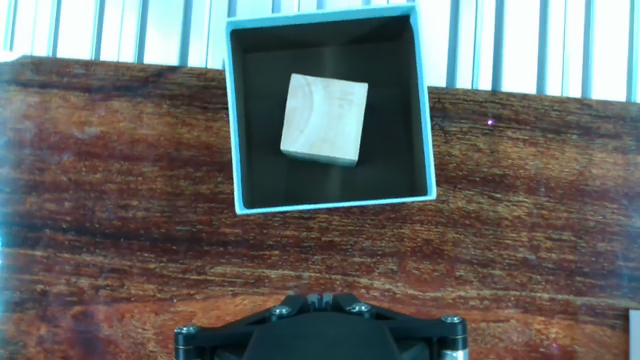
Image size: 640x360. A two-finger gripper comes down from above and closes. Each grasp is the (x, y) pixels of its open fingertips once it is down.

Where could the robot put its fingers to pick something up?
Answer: [[275, 117], [373, 131]]

